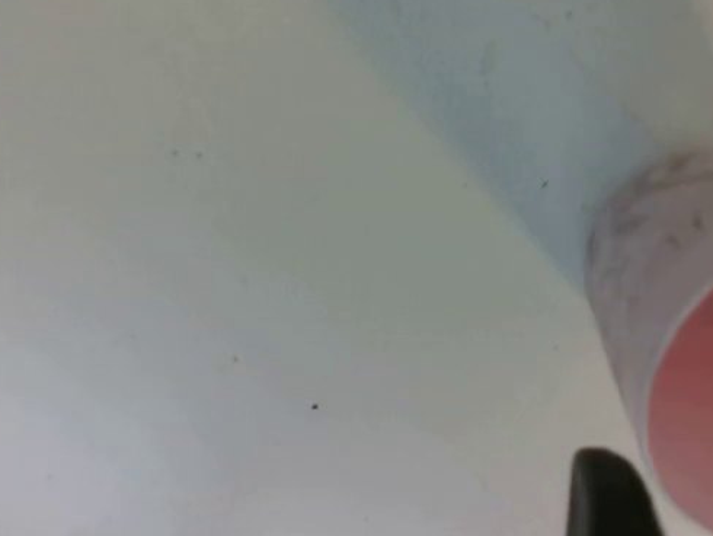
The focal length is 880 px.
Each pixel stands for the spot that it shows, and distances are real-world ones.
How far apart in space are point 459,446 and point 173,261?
0.349ft

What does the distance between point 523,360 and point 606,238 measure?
52mm

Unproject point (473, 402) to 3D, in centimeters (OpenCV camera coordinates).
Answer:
(3.7, 4.2, 27.5)

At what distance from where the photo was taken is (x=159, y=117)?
240 millimetres

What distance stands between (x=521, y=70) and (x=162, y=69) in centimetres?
9.5

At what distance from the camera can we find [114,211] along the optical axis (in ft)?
0.82

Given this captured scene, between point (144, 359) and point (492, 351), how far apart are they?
0.10m

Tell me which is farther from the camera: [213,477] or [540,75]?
[213,477]

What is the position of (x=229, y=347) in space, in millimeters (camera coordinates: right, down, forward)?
(-38, 24, 267)

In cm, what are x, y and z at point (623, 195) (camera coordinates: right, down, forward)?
(7.4, -2.0, 24.4)

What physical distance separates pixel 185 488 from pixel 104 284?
73 millimetres

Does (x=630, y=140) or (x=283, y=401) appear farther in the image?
(x=283, y=401)

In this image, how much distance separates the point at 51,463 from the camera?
0.28m

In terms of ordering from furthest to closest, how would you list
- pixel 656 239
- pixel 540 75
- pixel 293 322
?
pixel 293 322 → pixel 540 75 → pixel 656 239

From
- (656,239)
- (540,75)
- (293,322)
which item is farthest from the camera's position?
(293,322)

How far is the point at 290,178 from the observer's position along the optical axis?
0.25m

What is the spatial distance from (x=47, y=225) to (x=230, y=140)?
5.7cm

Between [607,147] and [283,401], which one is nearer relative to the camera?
[607,147]

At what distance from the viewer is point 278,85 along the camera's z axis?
236 millimetres

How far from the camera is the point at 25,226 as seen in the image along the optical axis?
0.25 m

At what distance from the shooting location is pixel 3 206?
249mm

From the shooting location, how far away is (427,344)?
267mm

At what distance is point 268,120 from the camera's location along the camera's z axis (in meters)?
0.24
